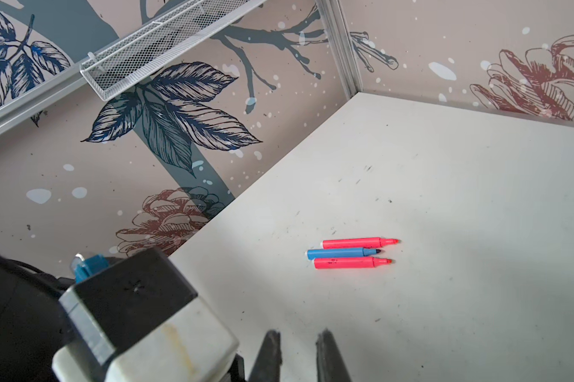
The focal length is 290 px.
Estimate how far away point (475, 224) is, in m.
0.41
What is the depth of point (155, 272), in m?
0.10
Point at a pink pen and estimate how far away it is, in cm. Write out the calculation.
Position in the image: (358, 242)
Edges: (322, 243), (398, 242)
Span in the image = √((398 − 322)² + (243 − 242)²) = 76 px
Actual span ≈ 11.8 cm
Depth = focal length × actual span / span in the image = 290 × 11.8 / 76 = 45.0 cm
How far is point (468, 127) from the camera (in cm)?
54.3
